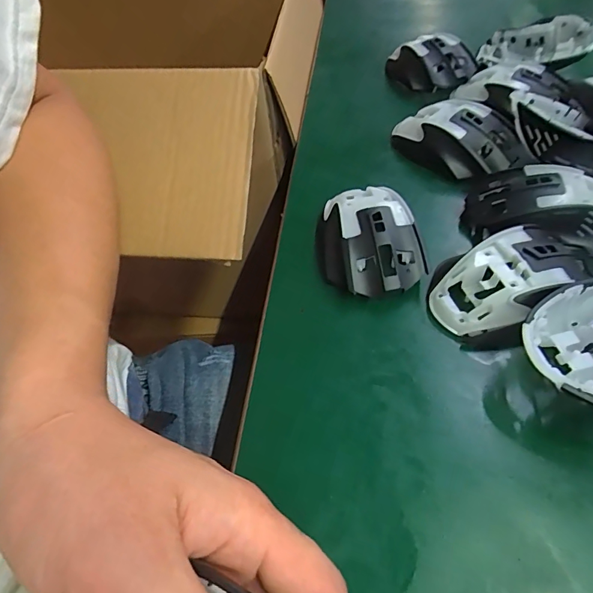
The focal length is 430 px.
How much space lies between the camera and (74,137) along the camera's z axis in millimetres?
277

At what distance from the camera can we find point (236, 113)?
379mm

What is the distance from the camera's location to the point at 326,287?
325 mm

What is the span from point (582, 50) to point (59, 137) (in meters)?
0.448

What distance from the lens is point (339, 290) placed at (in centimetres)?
32.0

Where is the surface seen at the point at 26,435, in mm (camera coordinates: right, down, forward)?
(-94, 49, 151)

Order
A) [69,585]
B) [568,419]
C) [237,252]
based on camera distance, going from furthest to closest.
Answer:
[237,252], [568,419], [69,585]

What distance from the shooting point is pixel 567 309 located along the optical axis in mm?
258

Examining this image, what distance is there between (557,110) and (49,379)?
421 millimetres

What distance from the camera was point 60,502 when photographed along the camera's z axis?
0.435 feet

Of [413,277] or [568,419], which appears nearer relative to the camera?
[568,419]

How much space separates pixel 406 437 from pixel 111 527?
17.0 cm

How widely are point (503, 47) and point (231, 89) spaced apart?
1.013 ft

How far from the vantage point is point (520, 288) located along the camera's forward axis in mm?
268

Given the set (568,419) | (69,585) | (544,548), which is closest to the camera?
(69,585)

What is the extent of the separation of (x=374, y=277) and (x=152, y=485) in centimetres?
20.3

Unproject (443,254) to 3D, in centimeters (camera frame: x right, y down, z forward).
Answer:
(11.5, -3.3, 33.9)

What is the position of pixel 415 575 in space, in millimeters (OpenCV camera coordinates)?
(58, 135, 209)

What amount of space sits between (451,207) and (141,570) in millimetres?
332

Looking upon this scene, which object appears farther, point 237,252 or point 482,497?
point 237,252

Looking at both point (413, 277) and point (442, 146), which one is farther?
point (442, 146)

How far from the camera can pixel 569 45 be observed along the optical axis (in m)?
0.414

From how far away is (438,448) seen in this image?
0.807 feet
